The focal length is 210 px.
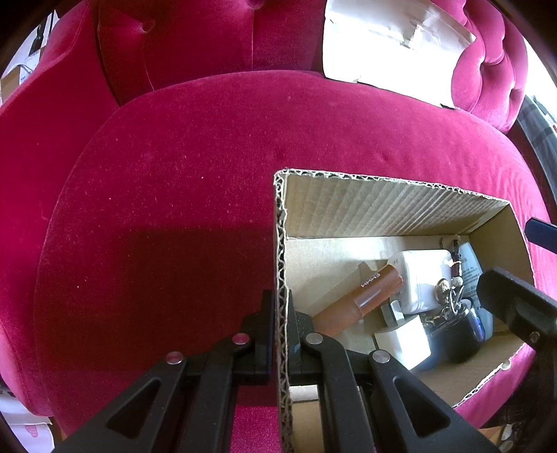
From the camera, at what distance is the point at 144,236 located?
0.15 metres

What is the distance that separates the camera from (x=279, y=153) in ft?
0.59

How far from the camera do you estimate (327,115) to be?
0.21 meters

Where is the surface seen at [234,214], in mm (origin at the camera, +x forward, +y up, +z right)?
(155, 19, -30)

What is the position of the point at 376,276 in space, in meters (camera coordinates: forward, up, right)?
(0.114, -0.021, 0.059)

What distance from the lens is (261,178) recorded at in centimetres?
16.8

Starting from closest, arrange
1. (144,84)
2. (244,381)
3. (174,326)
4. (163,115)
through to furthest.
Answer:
(244,381) < (174,326) < (163,115) < (144,84)

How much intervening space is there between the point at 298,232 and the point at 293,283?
33 millimetres

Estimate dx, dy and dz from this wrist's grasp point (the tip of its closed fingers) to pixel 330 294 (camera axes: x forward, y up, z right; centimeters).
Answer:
(0.3, -0.1, 3.6)

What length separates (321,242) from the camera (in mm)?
147

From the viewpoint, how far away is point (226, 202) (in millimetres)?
159

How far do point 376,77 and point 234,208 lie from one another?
1.072ft

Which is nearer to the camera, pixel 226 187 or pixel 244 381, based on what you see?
pixel 244 381

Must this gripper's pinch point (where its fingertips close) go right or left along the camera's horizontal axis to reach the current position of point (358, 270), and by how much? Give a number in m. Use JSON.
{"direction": "right", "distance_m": 0.058}

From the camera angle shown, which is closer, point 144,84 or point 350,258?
point 350,258

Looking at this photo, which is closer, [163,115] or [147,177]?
[147,177]

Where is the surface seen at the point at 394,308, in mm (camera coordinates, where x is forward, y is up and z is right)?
(113, -43, 74)

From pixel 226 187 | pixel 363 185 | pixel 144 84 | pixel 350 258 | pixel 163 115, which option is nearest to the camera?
pixel 363 185

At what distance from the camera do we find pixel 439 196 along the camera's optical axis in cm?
10.0

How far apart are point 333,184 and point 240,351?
8.3cm

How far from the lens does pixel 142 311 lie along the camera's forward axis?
125 mm

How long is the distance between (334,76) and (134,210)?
1.045 feet

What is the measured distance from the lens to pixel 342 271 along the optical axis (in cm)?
13.9

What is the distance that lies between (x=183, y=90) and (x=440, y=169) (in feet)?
1.19

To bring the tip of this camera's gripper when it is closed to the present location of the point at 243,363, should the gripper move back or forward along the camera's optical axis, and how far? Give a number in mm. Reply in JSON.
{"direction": "back", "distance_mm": 60}

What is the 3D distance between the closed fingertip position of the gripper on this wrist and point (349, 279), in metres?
0.05

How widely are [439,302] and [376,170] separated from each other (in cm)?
12.9
